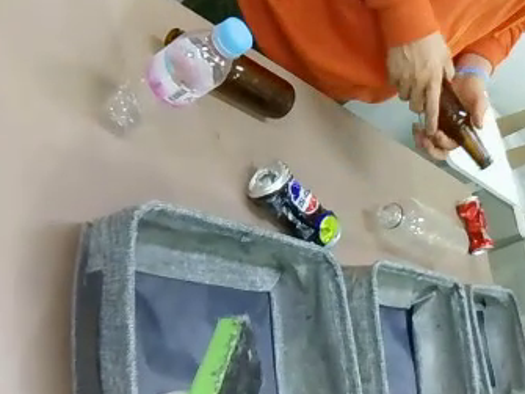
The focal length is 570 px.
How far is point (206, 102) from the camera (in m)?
0.67
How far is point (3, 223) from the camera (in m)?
0.40
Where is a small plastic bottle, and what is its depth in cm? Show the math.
Pixel: (191, 65)
Edges: (163, 49), (196, 100)
Span in pixels = sqrt((196 - 163)^2 + (100 - 49)^2) = 61 px
Real span: about 5.5 cm
Distance = focal length * real span / span in pixels = 570 * 5.5 / 61 = 51.4 cm
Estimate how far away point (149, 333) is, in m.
0.47
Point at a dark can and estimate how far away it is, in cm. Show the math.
Pixel: (279, 192)
Edges: (257, 170), (331, 245)
Span in pixels = sqrt((331 - 257)^2 + (245 - 170)^2) = 105 px
Real span: about 12.8 cm
Distance = focal length * real span / span in pixels = 570 * 12.8 / 105 = 69.5 cm
